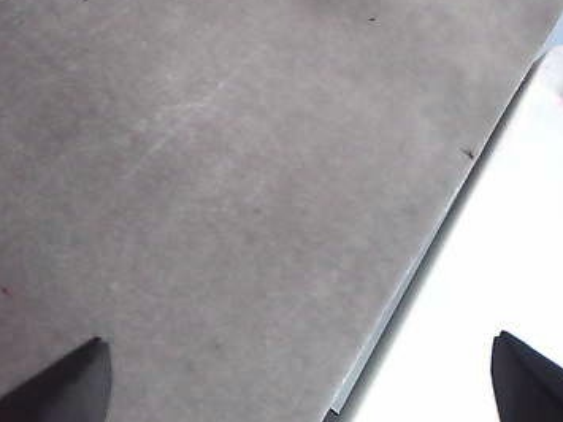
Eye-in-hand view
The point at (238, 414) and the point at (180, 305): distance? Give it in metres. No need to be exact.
0.06
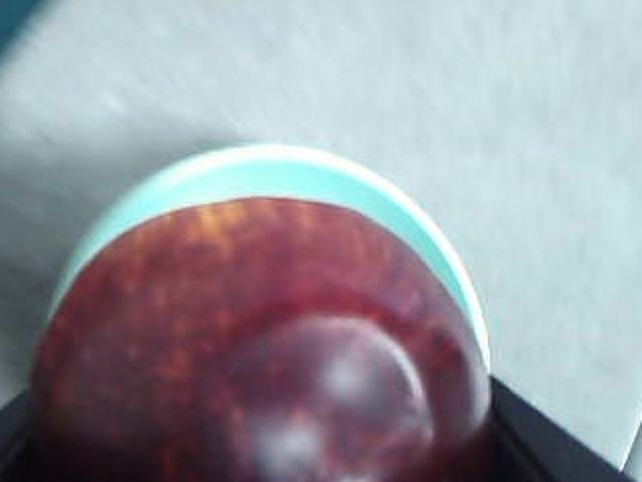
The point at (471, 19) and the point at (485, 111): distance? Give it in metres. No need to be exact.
0.04
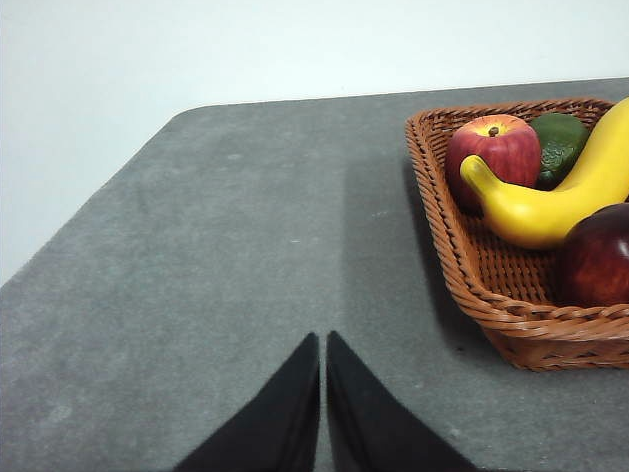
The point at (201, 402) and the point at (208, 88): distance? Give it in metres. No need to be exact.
0.56
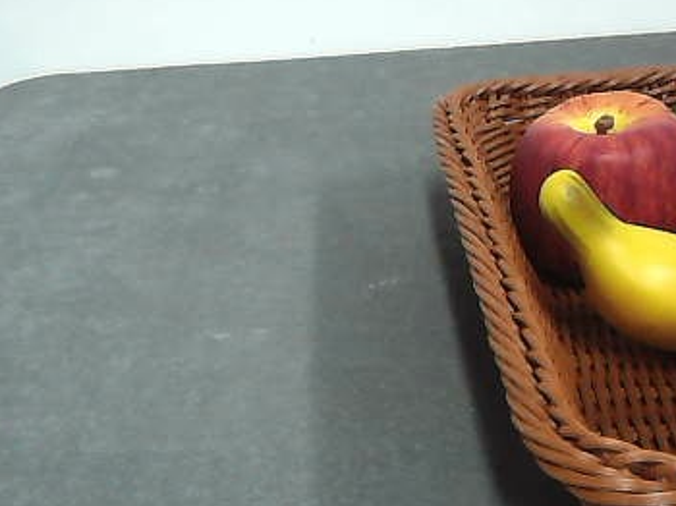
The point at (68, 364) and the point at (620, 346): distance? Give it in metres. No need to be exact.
0.22
